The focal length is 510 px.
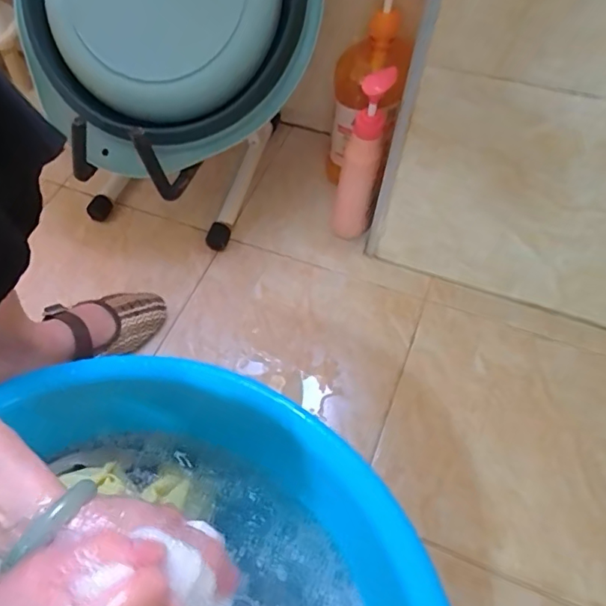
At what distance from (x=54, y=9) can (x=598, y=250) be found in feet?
2.254

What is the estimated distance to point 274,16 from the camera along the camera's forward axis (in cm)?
60.7

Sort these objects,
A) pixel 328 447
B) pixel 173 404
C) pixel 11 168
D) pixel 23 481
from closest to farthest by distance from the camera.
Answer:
pixel 23 481 → pixel 11 168 → pixel 328 447 → pixel 173 404

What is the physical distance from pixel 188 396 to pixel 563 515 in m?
0.412

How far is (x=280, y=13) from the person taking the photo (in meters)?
0.603

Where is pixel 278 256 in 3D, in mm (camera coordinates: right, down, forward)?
(-39, -65, 743)

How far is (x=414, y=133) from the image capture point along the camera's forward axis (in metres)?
0.581

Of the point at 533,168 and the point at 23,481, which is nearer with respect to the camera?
the point at 23,481

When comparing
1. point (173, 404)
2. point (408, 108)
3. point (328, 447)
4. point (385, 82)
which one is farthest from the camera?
point (385, 82)

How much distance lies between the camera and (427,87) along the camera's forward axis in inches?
20.59

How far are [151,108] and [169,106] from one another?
22 millimetres

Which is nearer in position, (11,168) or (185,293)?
(11,168)

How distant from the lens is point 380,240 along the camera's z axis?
72.4cm

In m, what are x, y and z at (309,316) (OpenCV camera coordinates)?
(0.005, 0.020, 0.691)

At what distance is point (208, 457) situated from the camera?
0.489 metres

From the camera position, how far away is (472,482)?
572 millimetres

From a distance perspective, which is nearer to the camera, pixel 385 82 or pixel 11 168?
pixel 11 168

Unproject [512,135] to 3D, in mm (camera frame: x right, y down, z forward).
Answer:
(202, -163, 541)

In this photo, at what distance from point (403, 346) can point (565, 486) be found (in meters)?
0.228

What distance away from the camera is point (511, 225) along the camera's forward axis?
0.624 m

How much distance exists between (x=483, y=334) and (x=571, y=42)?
0.333 meters

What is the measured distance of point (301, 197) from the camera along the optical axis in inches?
32.07

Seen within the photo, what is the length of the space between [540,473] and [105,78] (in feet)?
2.215
